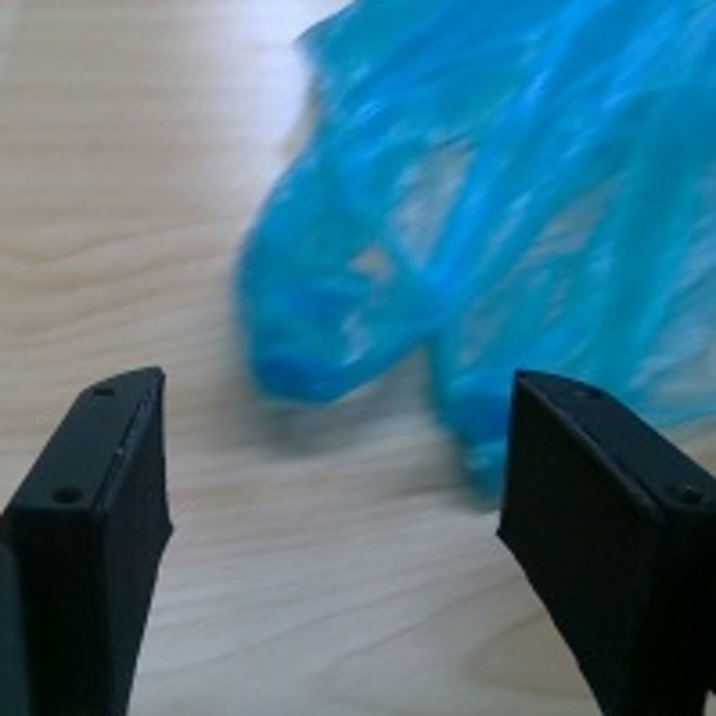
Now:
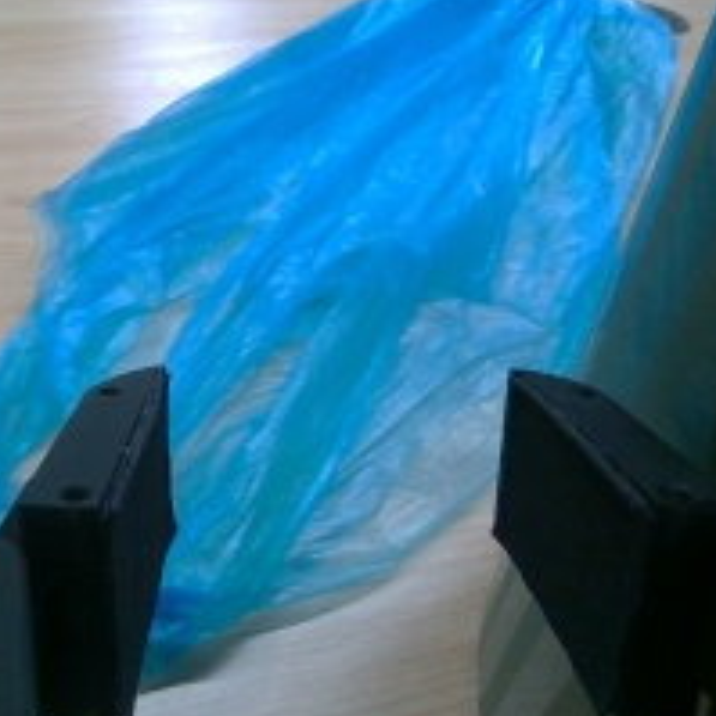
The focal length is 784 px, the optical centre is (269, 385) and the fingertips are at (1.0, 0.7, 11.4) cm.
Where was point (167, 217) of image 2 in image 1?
[434, 60]
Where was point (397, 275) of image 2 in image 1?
[687, 126]
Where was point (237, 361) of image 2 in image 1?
[531, 204]
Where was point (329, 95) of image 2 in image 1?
out of view
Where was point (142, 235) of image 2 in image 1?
[412, 76]
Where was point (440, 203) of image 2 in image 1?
out of view
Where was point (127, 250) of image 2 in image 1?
[399, 88]
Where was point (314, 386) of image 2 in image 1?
[625, 229]
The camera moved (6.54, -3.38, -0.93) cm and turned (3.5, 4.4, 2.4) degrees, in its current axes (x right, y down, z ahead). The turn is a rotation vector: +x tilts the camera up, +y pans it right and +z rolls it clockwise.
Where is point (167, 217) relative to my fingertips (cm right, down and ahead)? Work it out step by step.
In image 1: (434, 60)
Lens distortion: small
With the camera's turn undone = (434, 60) rotated by (-3.5, -4.4, -2.4) degrees = (357, 113)
Disparity in x = 357 - 167 = 190 px
Pixels from centre = 357 - 269 = 88 px
Depth = (focal length * move right - pixels from centre * move ahead) / disparity = (784 * 6.54 - 88 * (-0.93)) / 190 = (5127.36 - (-81.84)) / 190 = 5209.2 / 190 = 27.4 cm
Right of the camera = (x - centre x) * depth / focal length = (167 - 269) * 27.4 / 784 = -3.6 cm
Down from the camera = (y - centre y) * depth / focal length = (217 - 385) * 27.4 / 784 = -5.9 cm
Offset = (right, down, depth) - fingertips = (-3.6, -5.9, 27.4) - (1.0, 0.7, 11.4) = (-4.6, -6.6, 16.0) cm
Between the fingers? no
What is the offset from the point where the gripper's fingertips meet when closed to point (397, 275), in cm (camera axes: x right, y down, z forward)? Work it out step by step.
In image 1: (687, 126)
Lens distortion: small
With the camera's turn undone = (687, 126) rotated by (-3.5, -4.4, -2.4) degrees = (596, 171)
Disparity in x = 596 - 397 = 199 px
Pixels from centre = 596 - 269 = 327 px
Depth = (focal length * move right - pixels from centre * move ahead) / disparity = (784 * 6.54 - 327 * (-0.93)) / 199 = (5127.36 - (-304.11)) / 199 = 5431.47 / 199 = 27.3 cm
Right of the camera = (x - centre x) * depth / focal length = (397 - 269) * 27.3 / 784 = 4.5 cm
Down from the camera = (y - centre y) * depth / focal length = (275 - 385) * 27.3 / 784 = -3.8 cm
Offset = (right, down, depth) - fingertips = (4.5, -3.8, 27.3) - (1.0, 0.7, 11.4) = (3.5, -4.5, 15.9) cm
Between the fingers? no
